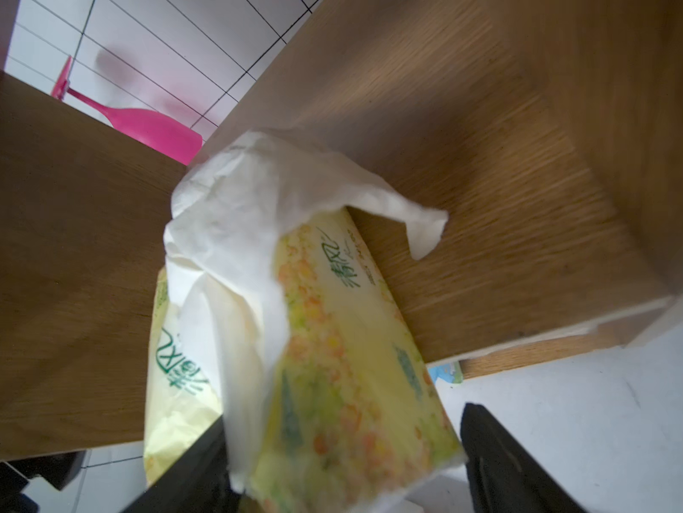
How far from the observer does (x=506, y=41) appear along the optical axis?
106 mm

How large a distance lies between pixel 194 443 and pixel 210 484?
10 millimetres

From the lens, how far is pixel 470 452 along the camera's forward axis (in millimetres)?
91

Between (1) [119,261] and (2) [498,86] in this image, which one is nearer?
(2) [498,86]

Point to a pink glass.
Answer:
[143, 125]

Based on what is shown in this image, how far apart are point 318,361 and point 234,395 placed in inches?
0.84

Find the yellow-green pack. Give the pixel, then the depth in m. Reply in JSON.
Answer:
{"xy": [349, 376], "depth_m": 0.075}

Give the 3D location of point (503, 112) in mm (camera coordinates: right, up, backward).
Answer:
(63, 52, -107)

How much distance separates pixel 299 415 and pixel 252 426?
0.45 inches

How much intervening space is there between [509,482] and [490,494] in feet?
0.06

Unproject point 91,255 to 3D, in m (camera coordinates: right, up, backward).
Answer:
(-0.159, 0.001, -0.194)

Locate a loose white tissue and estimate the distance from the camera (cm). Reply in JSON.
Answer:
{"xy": [267, 200], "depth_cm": 8.8}

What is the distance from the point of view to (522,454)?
0.07 metres

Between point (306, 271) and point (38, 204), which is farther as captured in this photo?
point (38, 204)

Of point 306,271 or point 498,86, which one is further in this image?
point 498,86

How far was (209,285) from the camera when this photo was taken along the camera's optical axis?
0.269 ft

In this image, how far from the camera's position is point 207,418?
0.278 ft

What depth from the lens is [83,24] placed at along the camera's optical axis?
0.38 metres

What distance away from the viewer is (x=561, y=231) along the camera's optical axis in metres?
0.10

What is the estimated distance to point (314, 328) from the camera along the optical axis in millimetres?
78
